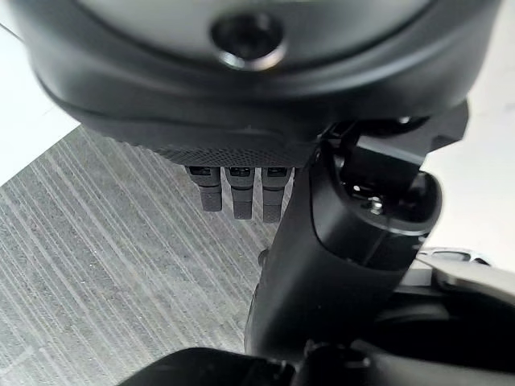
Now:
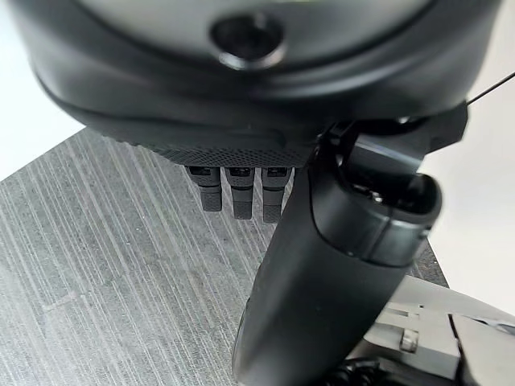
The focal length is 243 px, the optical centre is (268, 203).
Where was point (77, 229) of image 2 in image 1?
[25, 279]
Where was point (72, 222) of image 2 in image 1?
[17, 272]
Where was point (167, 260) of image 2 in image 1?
[128, 290]
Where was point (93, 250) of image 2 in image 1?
[46, 297]
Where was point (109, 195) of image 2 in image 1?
[54, 235]
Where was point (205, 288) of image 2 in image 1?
[174, 310]
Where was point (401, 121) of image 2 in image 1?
on the gripper
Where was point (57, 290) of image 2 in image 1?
[12, 349]
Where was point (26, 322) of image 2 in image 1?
out of view
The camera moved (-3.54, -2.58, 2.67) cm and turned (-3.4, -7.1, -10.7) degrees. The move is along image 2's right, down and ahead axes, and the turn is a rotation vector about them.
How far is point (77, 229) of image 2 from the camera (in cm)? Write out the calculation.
Same point in image 1: (25, 279)
Lens distortion: small
Corrected for the turn = (25, 279) rotated by (3.4, 7.1, 10.7) degrees = (74, 218)
Shift in y = 218 - 229 = -11 px
Pixels from centre = 218 - 203 = 15 px
Depth = (focal length · move down - pixels from centre · move ahead) / shift = (243 · (-2.58) - 15 · 2.67) / (-11) = (-626.94 - 40.05) / (-11) = -666.99 / (-11) = 60.6 cm
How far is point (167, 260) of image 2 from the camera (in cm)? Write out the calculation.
Same point in image 1: (128, 290)
Lens distortion: small
Corrected for the turn = (128, 290) rotated by (3.4, 7.1, 10.7) degrees = (156, 247)
Shift in y = 247 - 260 = -13 px
Pixels from centre = 247 - 203 = 44 px
Depth = (focal length · move down - pixels from centre · move ahead) / shift = (243 · (-2.58) - 44 · 2.67) / (-13) = (-626.94 - 117.48) / (-13) = -744.42 / (-13) = 57.3 cm
